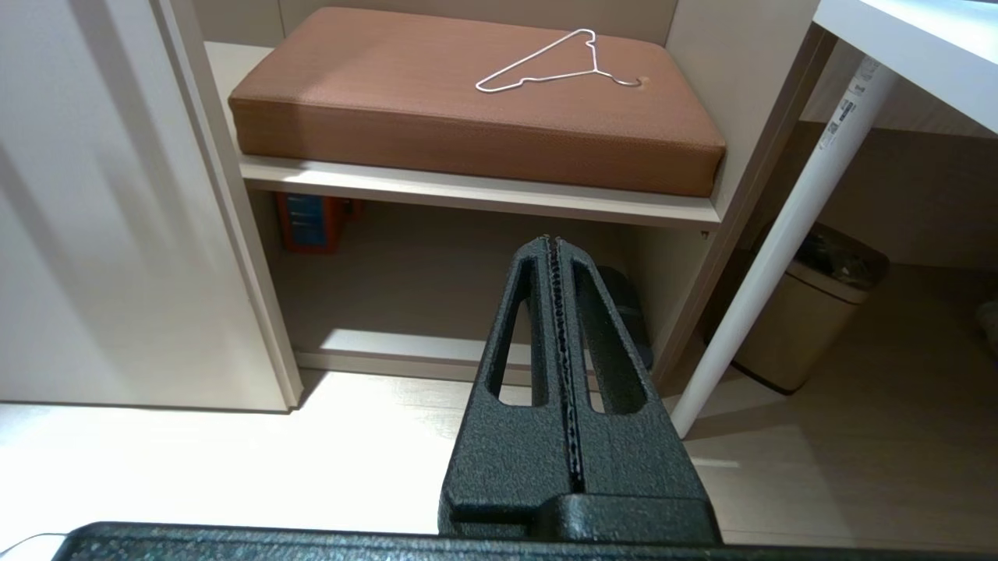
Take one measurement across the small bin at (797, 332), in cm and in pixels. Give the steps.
Actual size ≈ 31.4 cm
Endpoints: (766, 384), (855, 240)
Size in the image = √((855 - 766)² + (384 - 240)²) = 169 px
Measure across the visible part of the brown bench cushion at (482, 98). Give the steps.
Actual size ≈ 65.5 cm
Endpoints: (247, 76), (710, 120)
Size in the image = √((710 - 247)² + (120 - 76)²) = 465 px
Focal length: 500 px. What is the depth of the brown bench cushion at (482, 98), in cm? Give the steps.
Distance = focal length · actual size / size in the image = 500 · 65.5 / 465 = 70.4 cm
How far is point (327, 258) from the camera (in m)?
1.091
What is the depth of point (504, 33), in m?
0.916
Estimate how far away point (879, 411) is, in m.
0.972
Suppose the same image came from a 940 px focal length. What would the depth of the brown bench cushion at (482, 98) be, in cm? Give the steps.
Distance = focal length · actual size / size in the image = 940 · 65.5 / 465 = 132.4 cm
